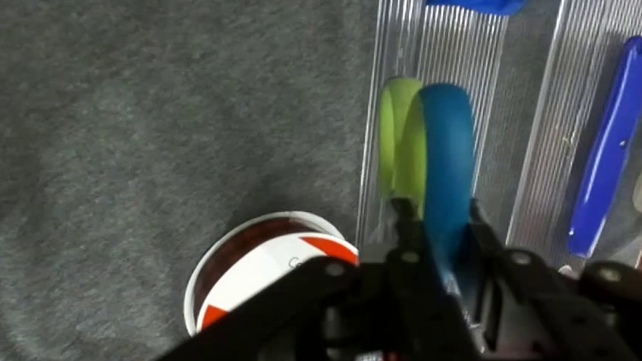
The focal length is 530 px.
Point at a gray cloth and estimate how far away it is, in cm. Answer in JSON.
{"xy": [125, 53], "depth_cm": 21.9}
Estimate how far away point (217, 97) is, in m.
0.245
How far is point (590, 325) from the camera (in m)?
0.096
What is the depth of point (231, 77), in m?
0.244
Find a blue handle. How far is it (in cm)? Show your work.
Position in the image: (635, 69)
Opposite edges: (594, 141), (628, 152)
Apparent size = sqrt((628 - 594)**2 + (152 - 141)**2) = 36 px
True size ~ 2.2 cm
Depth = focal length * true size / apparent size = 530 * 2.2 / 36 = 32.4 cm
